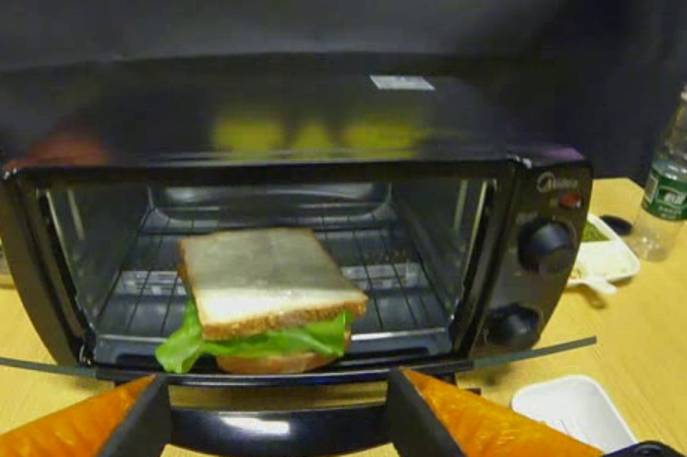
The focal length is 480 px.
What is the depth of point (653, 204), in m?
0.387
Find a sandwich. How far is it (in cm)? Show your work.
Position in the image: (273, 304)
Opposite edges: (186, 301), (368, 301)
Size in the image = 368 - 186 = 182 px
Physical size ~ 11.2 cm
Distance = focal length * physical size / size in the image = 480 * 11.2 / 182 = 29.5 cm
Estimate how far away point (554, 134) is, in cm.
67.1
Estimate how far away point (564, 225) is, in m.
0.228
